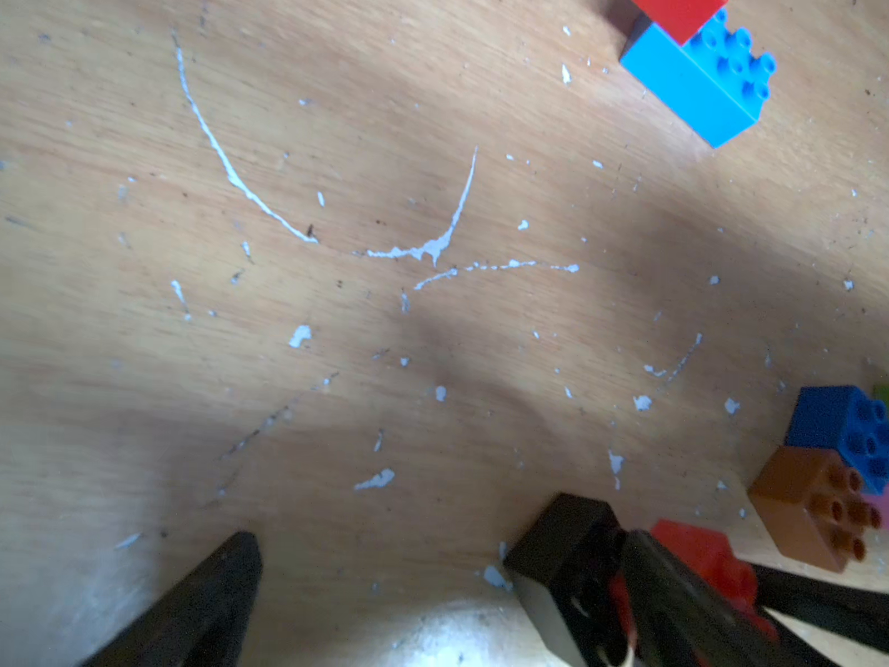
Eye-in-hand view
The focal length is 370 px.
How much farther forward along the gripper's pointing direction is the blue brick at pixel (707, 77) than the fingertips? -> Roughly 12.9cm
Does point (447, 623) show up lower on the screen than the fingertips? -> Yes
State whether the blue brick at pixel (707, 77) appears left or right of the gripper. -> Right
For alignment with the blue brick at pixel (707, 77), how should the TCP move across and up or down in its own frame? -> Right: 11.9cm / up: 10.9cm
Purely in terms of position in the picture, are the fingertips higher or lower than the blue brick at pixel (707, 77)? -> Lower
